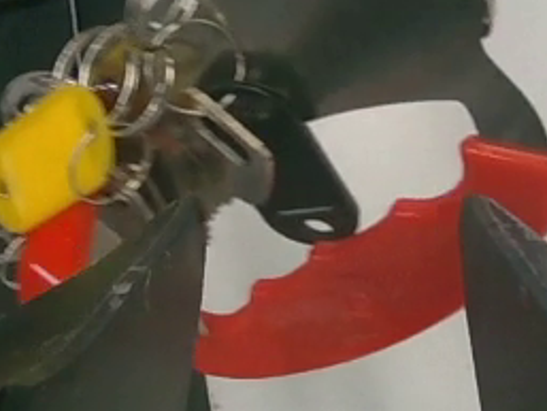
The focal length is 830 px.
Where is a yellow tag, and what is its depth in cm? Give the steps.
Location: (50, 156)
Endpoints: (22, 116), (72, 203)
Apparent span = sqrt((72 - 22)**2 + (203 - 116)**2) = 100 px
Real span ~ 2.0 cm
Depth = focal length * real span / apparent span = 830 * 2.0 / 100 = 16.6 cm
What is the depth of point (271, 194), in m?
0.164
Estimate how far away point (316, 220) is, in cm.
16.9
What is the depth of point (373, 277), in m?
0.176
